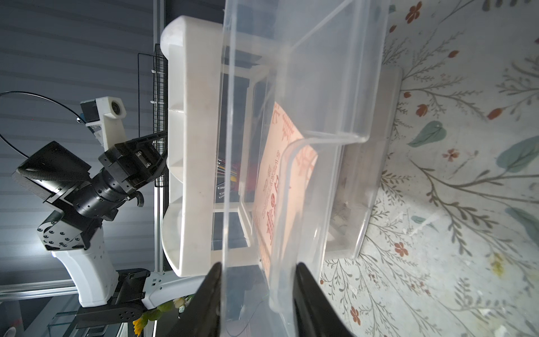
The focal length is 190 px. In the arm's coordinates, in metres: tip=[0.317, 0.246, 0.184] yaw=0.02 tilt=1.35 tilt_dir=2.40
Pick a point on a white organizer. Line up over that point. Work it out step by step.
White organizer: at (190, 146)
Going straight down, the gripper lands at: (481, 258)
Error right in the image ≈ -0.048 m
Error up in the image ≈ 0.076 m
Image right, in the arm's axes = (cos(yaw), sin(yaw)) = (cos(0.02), sin(0.02)) = (1.000, 0.020)
Image up, in the arm's axes = (-sin(yaw), cos(yaw)) = (-0.020, 1.000)
Move = error right × image right + error up × image up = -0.048 × (1.000, 0.020) + 0.076 × (-0.020, 1.000) = (-0.050, 0.075) m
Goal = tip + move = (0.317, 0.246) + (-0.050, 0.075) = (0.267, 0.321) m
Distance to move = √((-0.050)² + 0.075²) = 0.090 m
Already lined up (within 0.02 m)? 0.090 ≥ 0.02, so no
